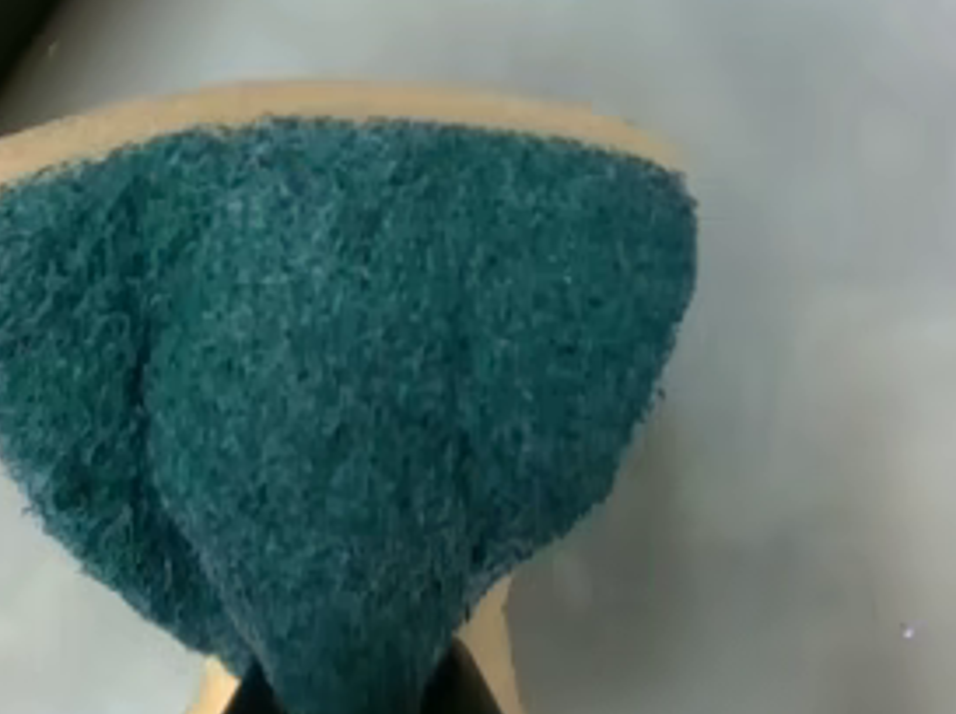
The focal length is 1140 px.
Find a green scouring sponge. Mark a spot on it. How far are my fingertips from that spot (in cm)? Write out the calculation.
Where the fingertips would meet: at (359, 703), depth ≈ 9.5 cm
Green scouring sponge: at (302, 299), depth ≈ 7.6 cm
Ahead = object depth − fingertip depth = 7.6 − 9.5 = -1.9 cm
Right of the fingertips ≈ -0.4 cm
Down from the fingertips ≈ -3.4 cm
Total distance = √(ahead² + right² + down²) = √((-1.9)² + (-0.4)² + (-3.4)²) = 3.9 cm
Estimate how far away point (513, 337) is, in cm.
7.9
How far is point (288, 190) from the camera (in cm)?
7.6
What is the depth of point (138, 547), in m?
0.08
